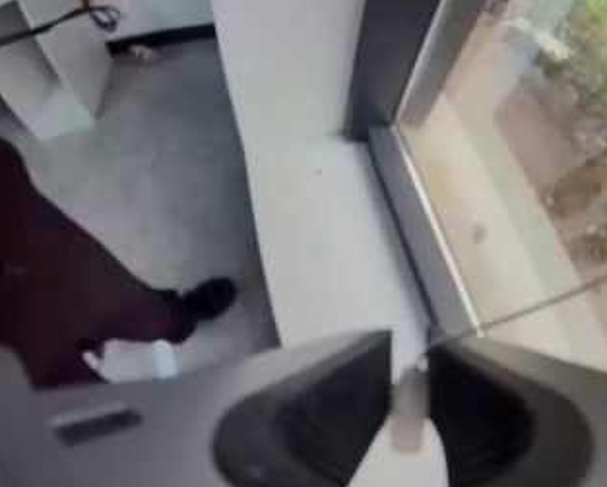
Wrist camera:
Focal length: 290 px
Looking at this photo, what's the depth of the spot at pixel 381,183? 25.9 inches.
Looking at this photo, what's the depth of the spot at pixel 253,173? 28.0 inches.
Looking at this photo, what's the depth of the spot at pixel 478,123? 22.5 inches.
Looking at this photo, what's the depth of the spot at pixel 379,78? 20.6 inches.
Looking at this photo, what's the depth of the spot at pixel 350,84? 22.3 inches.
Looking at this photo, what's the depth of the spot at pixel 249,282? 40.0 inches.
